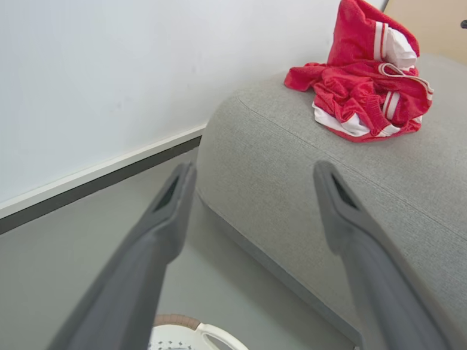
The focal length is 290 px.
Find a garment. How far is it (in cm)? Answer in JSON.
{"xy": [371, 105], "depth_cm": 41.4}
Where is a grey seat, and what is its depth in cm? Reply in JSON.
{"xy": [445, 180], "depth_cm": 39.6}
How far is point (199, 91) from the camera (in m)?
0.784
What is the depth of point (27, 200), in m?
0.542
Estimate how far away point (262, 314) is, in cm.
54.5
